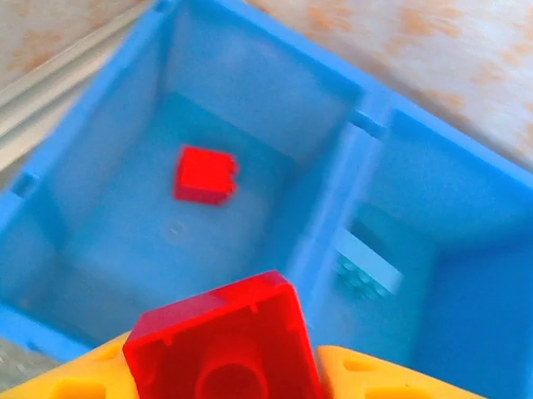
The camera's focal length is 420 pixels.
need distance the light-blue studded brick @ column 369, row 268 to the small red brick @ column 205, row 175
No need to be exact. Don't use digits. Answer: One hundred forty-two millimetres.
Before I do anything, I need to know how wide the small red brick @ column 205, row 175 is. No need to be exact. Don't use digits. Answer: Forty-four millimetres.
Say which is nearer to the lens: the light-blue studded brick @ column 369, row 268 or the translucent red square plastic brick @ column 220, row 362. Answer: The translucent red square plastic brick.
